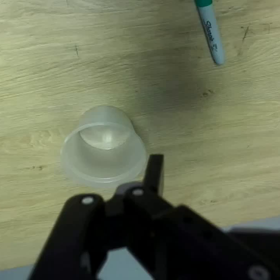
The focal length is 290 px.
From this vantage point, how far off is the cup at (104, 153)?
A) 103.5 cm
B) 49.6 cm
B
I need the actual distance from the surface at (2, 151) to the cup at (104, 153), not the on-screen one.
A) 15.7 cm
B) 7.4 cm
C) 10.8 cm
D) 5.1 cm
A
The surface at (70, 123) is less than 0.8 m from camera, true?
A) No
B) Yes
B
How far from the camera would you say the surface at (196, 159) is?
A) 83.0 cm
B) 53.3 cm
B
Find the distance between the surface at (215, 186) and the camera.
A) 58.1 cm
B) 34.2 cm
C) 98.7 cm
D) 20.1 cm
A
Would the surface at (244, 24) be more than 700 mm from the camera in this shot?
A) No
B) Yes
A
